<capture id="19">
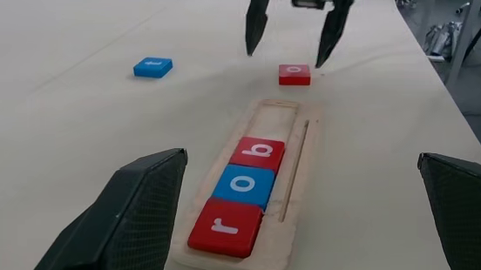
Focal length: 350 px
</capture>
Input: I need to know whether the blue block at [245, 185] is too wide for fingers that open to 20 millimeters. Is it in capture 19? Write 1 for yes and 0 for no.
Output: 1
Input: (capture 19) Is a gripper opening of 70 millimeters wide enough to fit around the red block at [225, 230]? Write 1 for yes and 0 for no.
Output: 1
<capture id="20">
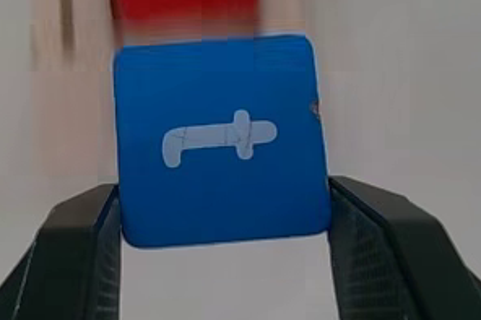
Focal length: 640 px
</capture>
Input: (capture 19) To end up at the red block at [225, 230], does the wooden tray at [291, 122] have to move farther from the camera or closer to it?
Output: Closer.
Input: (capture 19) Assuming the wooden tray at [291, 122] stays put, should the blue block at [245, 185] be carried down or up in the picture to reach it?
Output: Up.
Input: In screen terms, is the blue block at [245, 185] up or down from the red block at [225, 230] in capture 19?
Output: Up.
